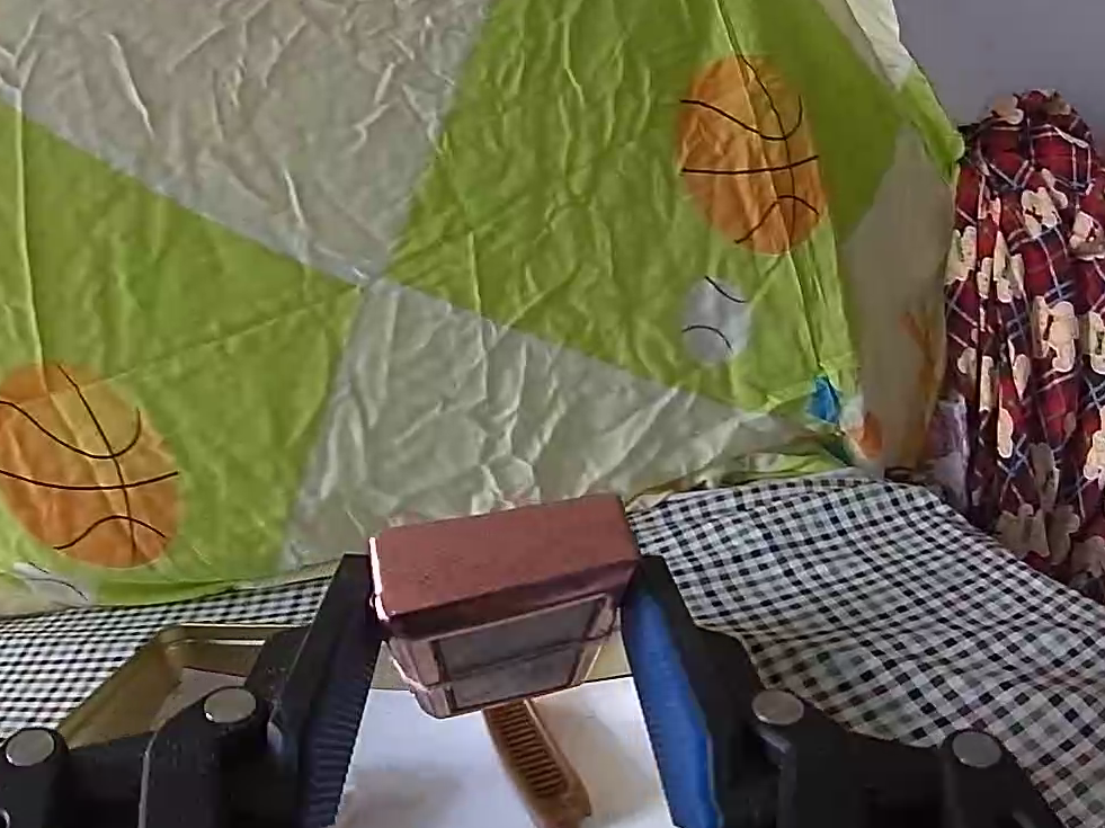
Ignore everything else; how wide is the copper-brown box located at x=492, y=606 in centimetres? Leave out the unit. 3.9
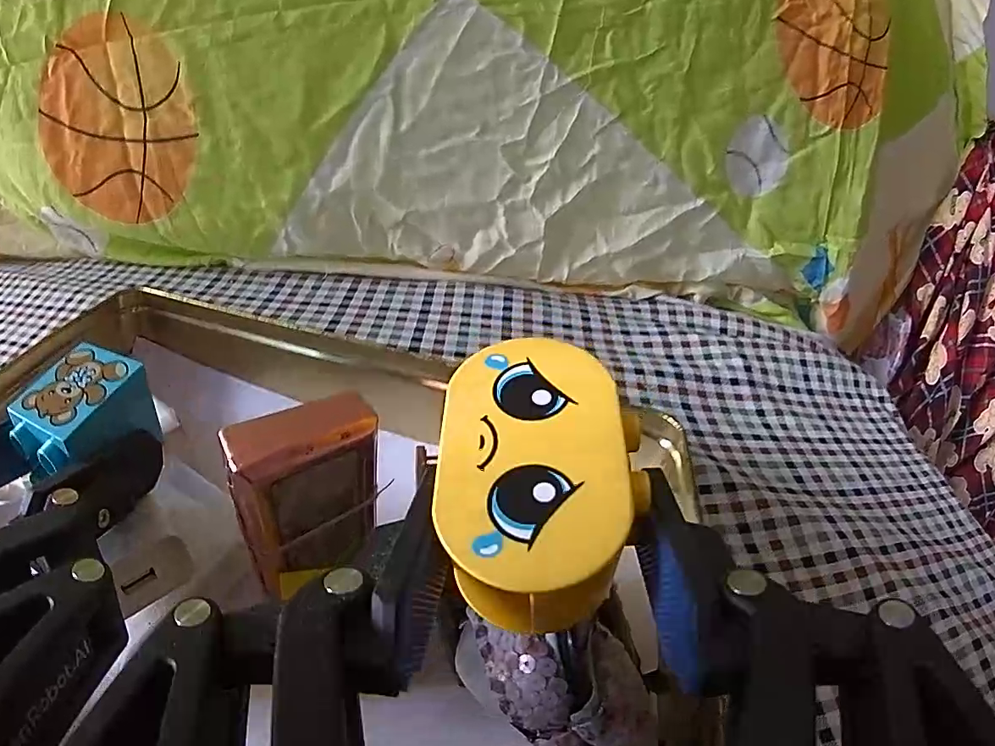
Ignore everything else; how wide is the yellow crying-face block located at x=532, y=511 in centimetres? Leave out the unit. 3.8
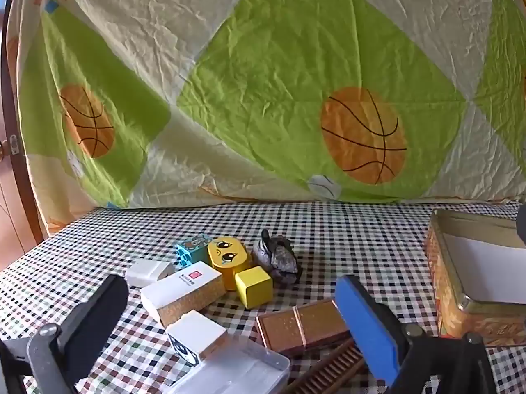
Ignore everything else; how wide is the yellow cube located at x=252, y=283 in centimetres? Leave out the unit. 3.5
